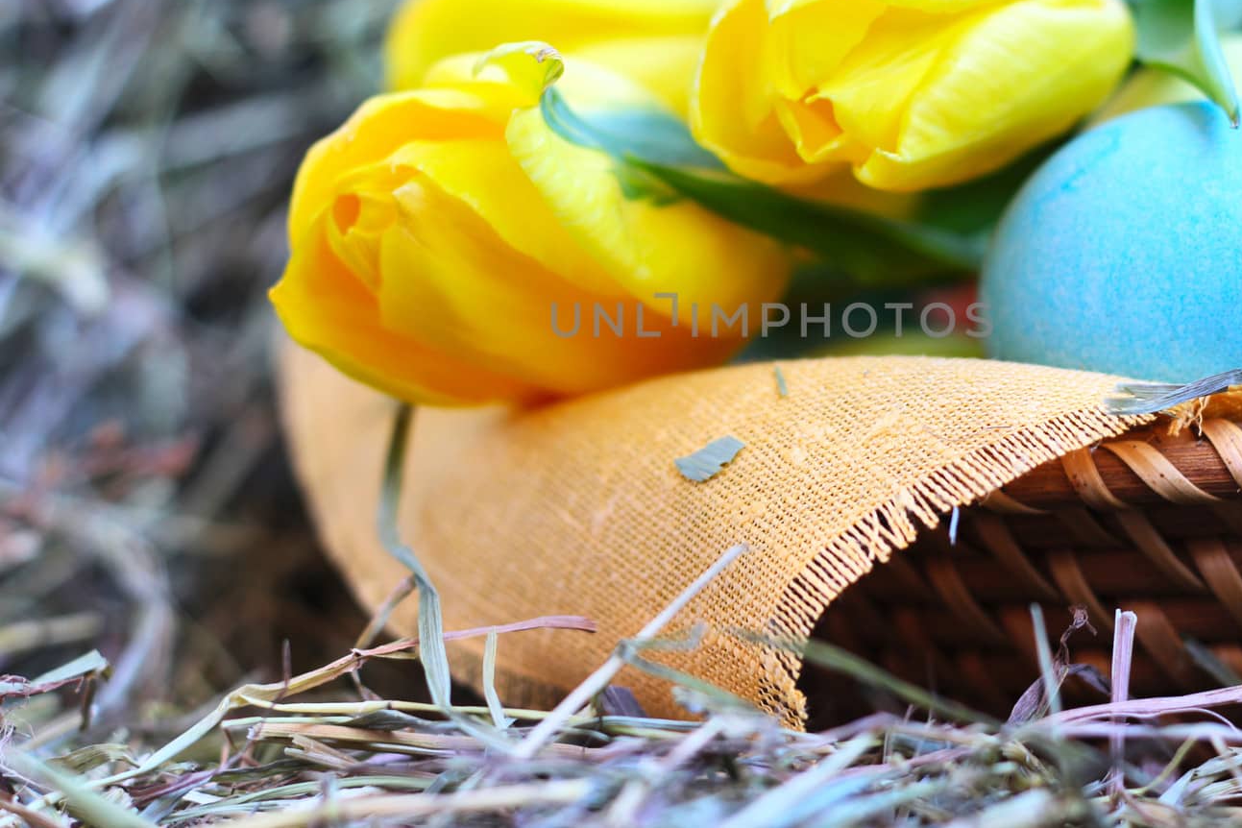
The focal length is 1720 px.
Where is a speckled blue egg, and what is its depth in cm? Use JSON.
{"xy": [1229, 252], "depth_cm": 19.3}
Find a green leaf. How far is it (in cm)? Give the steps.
Position in the image: (755, 203)
Edge pixels: (543, 113), (973, 271)
Size in pixels = sqrt((973 - 543)^2 + (271 - 113)^2) = 458 px
Physical size: about 5.9 cm
Distance from the camera = focal length * physical size / size in pixels = 1720 * 5.9 / 458 = 22.2 cm
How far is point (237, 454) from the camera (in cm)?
31.3
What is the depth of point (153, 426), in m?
0.310
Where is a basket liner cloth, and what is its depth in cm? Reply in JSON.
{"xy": [670, 525], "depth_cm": 19.2}
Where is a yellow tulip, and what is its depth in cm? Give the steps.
Position in the image: (503, 244)
Edge pixels: (291, 212), (784, 281)
Size in pixels = sqrt((784 - 291)^2 + (281 - 212)^2) = 498 px
Physical size: about 5.9 cm
Distance from the camera = focal length * physical size / size in pixels = 1720 * 5.9 / 498 = 20.4 cm
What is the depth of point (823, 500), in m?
0.180
